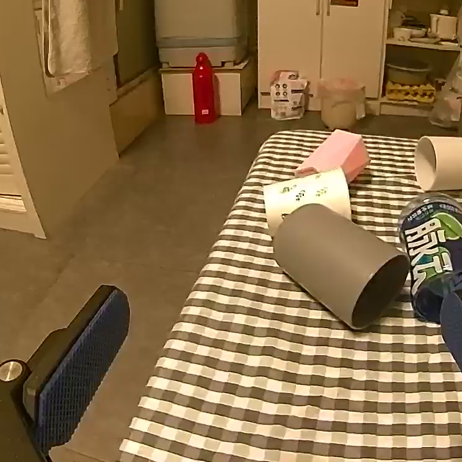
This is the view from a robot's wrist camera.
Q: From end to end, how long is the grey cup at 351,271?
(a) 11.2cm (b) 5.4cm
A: a
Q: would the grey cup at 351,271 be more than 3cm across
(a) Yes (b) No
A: a
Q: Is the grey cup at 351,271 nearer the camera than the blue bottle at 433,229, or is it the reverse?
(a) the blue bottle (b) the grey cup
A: b
